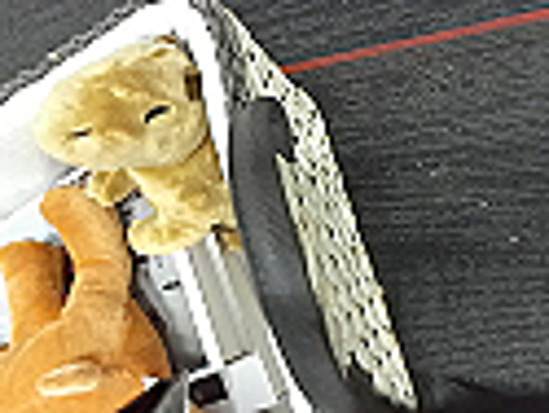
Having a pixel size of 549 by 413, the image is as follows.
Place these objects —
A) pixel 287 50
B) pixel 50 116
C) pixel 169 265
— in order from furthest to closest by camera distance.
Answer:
pixel 287 50
pixel 169 265
pixel 50 116

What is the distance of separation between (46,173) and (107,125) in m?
0.178

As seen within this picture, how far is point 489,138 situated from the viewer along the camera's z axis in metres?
0.282

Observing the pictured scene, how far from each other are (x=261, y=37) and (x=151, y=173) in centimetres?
21.6

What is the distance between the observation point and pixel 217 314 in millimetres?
252

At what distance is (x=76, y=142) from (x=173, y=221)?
0.077 m

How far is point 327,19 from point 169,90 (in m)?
0.218

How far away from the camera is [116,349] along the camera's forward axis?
200 millimetres

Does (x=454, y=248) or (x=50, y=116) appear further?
(x=454, y=248)

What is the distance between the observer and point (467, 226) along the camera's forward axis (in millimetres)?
282

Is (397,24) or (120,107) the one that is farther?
(397,24)

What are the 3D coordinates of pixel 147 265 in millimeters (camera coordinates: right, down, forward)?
(-86, 40, 254)

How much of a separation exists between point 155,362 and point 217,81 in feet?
0.511

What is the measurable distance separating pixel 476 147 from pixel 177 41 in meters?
0.219

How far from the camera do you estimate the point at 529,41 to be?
27.9 cm

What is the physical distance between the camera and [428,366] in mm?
281

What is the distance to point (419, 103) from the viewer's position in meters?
0.302

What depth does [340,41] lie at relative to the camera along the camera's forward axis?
0.328 metres

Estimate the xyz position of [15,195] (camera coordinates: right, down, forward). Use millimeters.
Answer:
(-221, -9, 315)

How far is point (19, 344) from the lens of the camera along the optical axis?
225 millimetres

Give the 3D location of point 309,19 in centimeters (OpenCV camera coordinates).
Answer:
(3.0, -16.4, 34.0)

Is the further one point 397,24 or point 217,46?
point 397,24

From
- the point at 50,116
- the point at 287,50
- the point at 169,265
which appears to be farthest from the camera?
the point at 287,50
